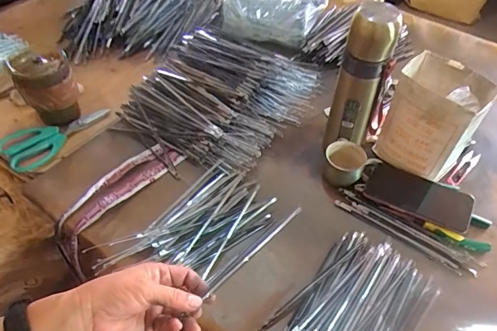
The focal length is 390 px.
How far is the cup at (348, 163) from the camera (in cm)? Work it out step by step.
Edge pixels: (345, 140), (345, 187)
Physical span ≈ 7.5 cm
Span in pixels = 187 - 140 = 47 px
Distance = focal length · physical span / span in pixels = 390 · 7.5 / 47 = 62.2 cm
